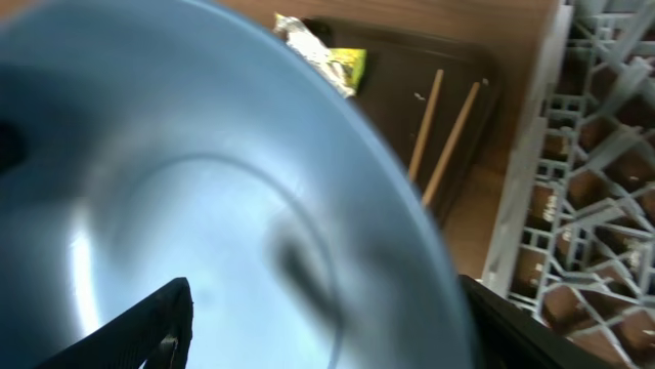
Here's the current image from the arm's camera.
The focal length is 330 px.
1. Checking alignment with the chopstick at <440, 168>: does the arm go left or right?
Right for the chopstick at <440, 168>.
2. If we only count the gripper's forward direction, how far is the chopstick at <440, 168> from the fingertips?
Approx. 10.2 inches.
